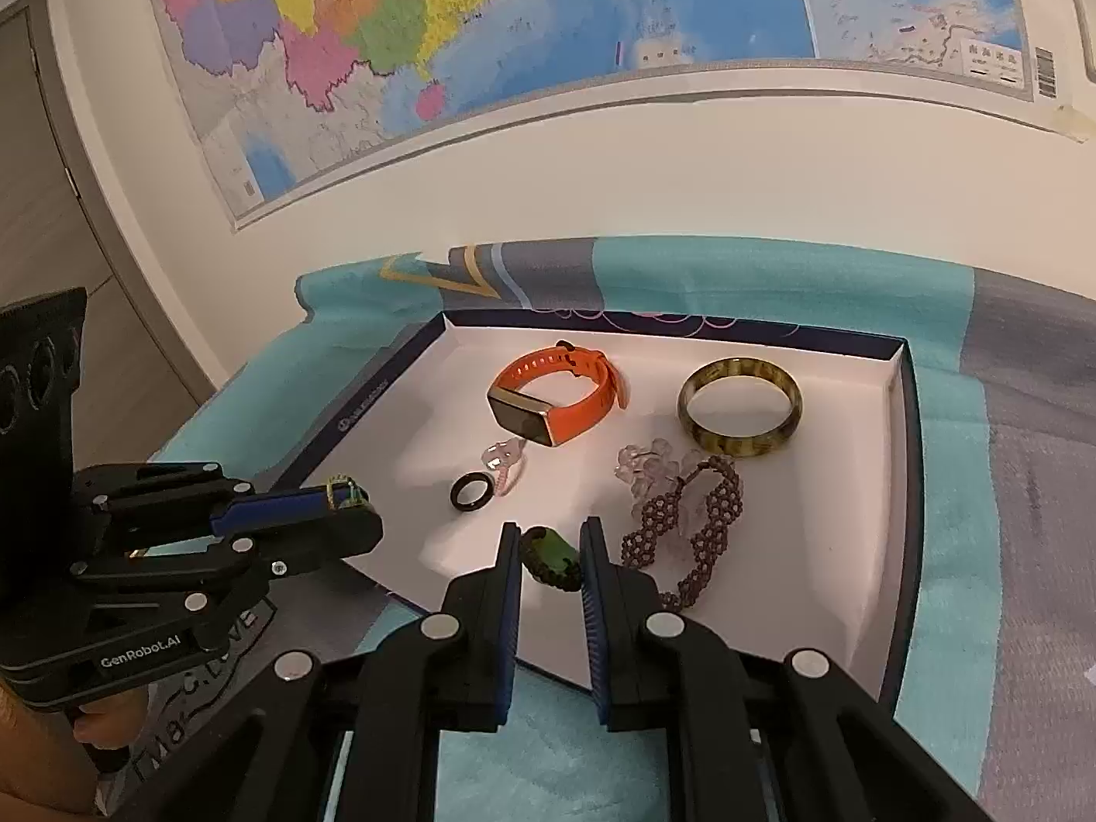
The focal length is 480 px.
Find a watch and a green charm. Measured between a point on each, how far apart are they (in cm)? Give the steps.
Watch: at (546, 423), depth ≈ 22.7 cm
Green charm: at (550, 560), depth ≈ 12.0 cm
Difference across the image ≈ 3.4 cm
Depth difference = 22.7 − 12.0 = 10.7 cm
Total distance = √(difference across the image² + depth difference²) = √(3.4² + 10.7²) = 11.2 cm
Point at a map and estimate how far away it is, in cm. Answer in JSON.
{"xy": [309, 66], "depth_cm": 31.9}
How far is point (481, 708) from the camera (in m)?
0.066
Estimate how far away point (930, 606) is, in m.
0.122
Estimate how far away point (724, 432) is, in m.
0.213
